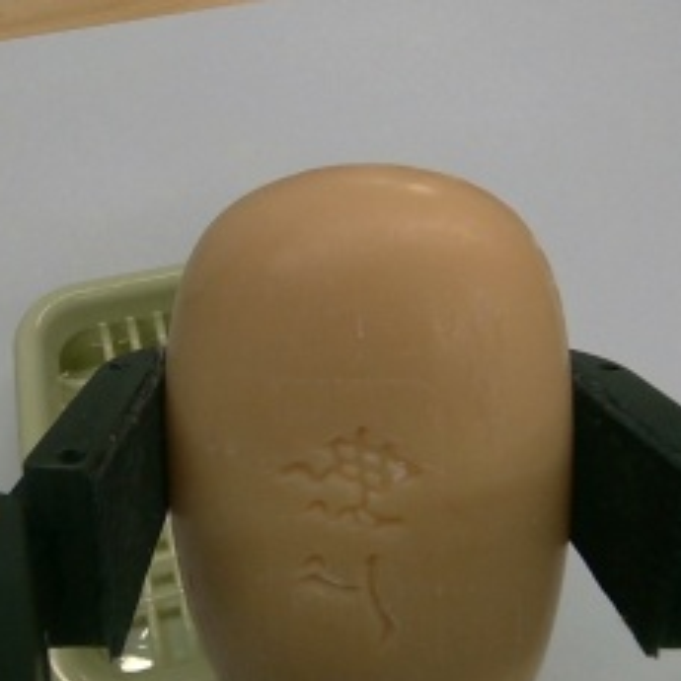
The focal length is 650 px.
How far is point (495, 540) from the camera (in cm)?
7.8
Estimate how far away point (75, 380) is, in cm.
19.9
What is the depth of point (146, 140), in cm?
27.3
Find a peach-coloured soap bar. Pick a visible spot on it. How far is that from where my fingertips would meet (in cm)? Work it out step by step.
Where the fingertips would meet: pixel (342, 398), depth: about 11.4 cm
Peach-coloured soap bar: pixel (368, 368), depth: about 7.5 cm
Ahead = object depth - fingertip depth = 7.5 - 11.4 = -3.9 cm
Right of the fingertips: about 0.0 cm
Down from the fingertips: about -0.6 cm
Total distance = sqrt(ahead^2 + right^2 + down^2) = sqrt((-3.9)^2 + 0.0^2 + (-0.6)^2) = 3.9 cm
